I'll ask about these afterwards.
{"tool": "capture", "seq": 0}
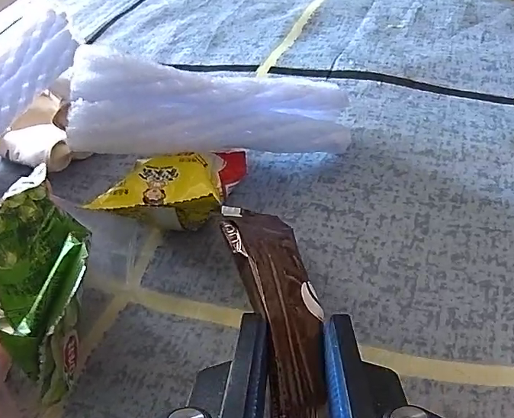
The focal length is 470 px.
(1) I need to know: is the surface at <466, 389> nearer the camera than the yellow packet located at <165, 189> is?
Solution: yes
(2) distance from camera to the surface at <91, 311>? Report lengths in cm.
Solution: I'd estimate 16.6 centimeters.
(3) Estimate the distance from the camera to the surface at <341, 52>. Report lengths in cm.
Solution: 26.5 centimeters or so.
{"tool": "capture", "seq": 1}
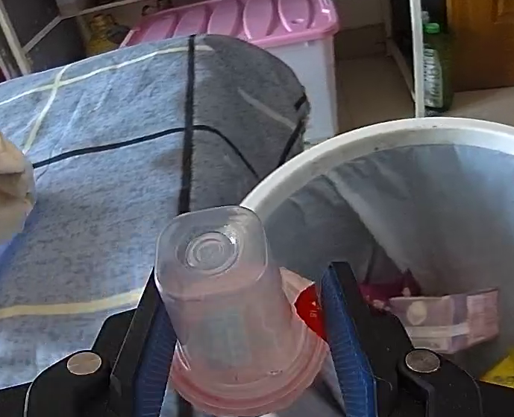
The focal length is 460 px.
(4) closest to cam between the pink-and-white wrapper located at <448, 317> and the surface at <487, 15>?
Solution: Should be the pink-and-white wrapper located at <448, 317>.
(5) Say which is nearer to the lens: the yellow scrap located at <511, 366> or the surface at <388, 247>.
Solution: That would be the yellow scrap located at <511, 366>.
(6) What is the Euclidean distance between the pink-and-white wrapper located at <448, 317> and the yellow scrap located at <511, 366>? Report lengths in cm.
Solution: ~6.9 centimeters
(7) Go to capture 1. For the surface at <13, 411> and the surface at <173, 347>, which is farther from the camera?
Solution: The surface at <173, 347> is more distant.
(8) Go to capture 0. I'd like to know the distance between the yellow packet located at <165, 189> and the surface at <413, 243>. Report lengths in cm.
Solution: Roughly 9.1 centimeters in a straight line.
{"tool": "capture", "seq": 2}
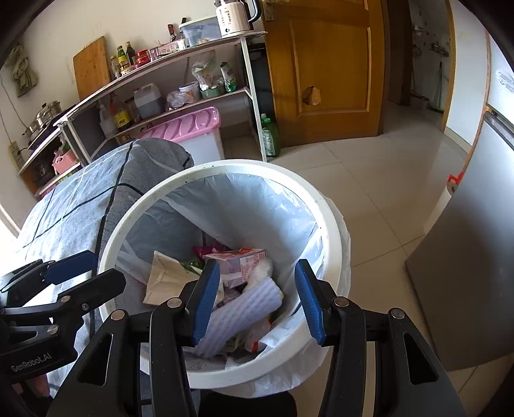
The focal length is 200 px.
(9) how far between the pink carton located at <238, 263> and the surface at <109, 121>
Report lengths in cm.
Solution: Straight line: 130.5 centimeters.
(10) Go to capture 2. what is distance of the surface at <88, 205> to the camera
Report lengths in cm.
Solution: 24.7 centimeters.
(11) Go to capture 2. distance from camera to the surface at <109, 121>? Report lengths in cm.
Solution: The surface at <109, 121> sits about 89.5 centimeters away.
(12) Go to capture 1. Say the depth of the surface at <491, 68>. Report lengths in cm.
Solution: About 110.7 centimeters from the camera.
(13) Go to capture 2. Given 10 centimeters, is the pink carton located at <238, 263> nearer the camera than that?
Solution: no
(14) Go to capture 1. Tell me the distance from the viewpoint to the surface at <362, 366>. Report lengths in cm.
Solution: Somewhere near 7.9 centimeters.
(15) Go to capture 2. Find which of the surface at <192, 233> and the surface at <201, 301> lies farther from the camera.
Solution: That would be the surface at <192, 233>.
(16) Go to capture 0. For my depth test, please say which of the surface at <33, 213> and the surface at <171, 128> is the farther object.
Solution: The surface at <171, 128>, it's more distant.
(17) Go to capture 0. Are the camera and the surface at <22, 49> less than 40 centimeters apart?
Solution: yes
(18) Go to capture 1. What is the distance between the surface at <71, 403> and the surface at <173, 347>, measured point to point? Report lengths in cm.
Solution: I'd say 3.5 centimeters.
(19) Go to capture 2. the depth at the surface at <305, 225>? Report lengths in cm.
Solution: It's roughly 19.0 centimeters from the lens.
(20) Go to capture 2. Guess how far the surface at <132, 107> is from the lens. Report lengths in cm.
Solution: It's about 93.3 centimeters away.
